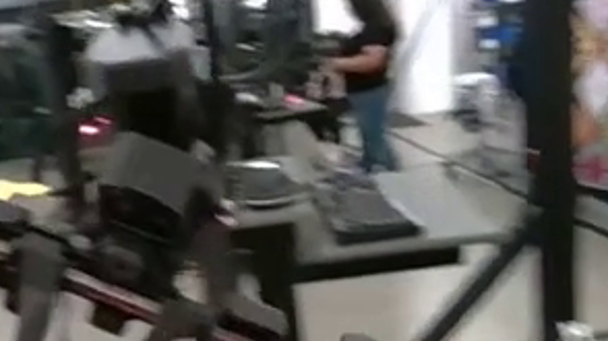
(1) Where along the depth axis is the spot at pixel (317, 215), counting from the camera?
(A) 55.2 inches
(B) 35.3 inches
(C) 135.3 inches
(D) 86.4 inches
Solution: A
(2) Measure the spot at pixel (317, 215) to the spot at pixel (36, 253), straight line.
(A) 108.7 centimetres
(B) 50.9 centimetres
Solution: A
